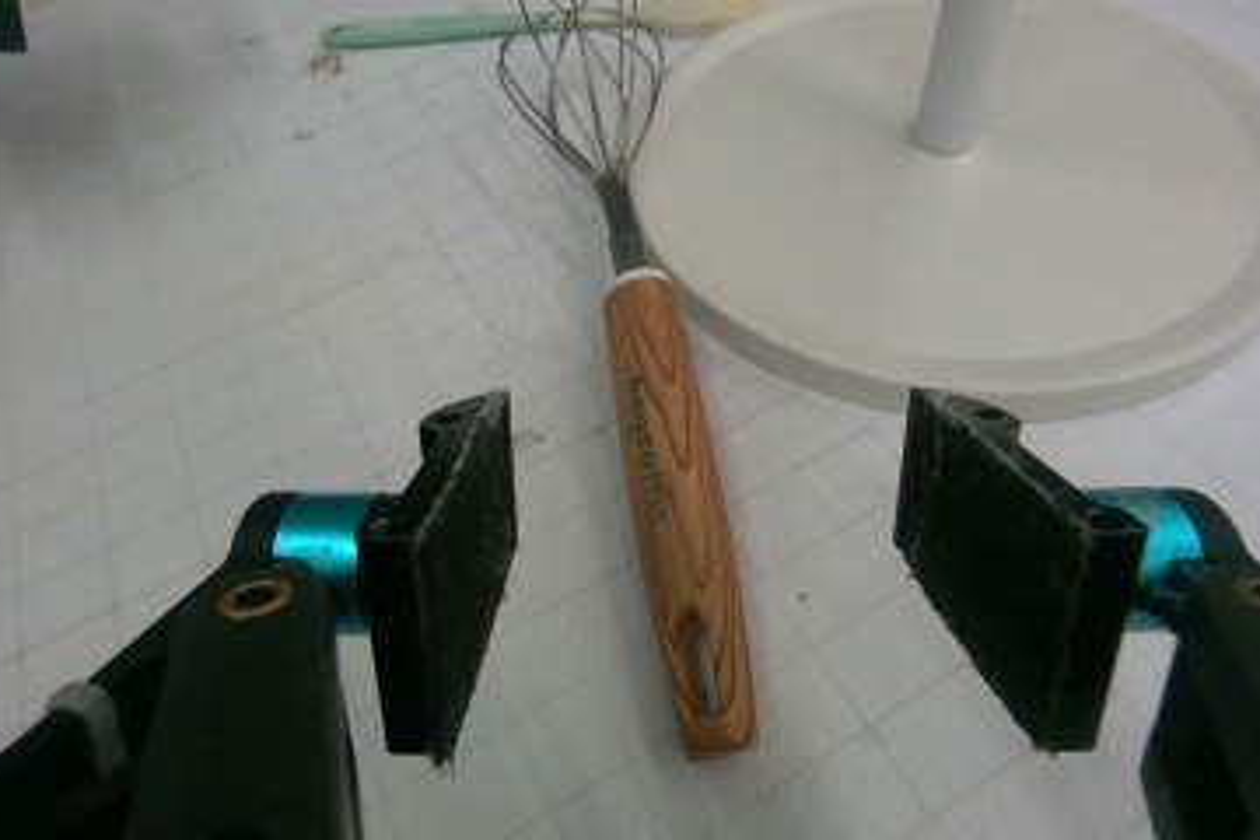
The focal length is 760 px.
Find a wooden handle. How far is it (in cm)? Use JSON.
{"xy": [684, 533], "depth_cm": 16.7}
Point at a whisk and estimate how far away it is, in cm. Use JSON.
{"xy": [596, 64], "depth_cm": 31.6}
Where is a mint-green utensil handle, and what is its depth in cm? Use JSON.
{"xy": [376, 36], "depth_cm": 34.0}
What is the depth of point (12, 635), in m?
0.191
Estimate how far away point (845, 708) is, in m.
0.160
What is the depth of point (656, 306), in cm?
20.2
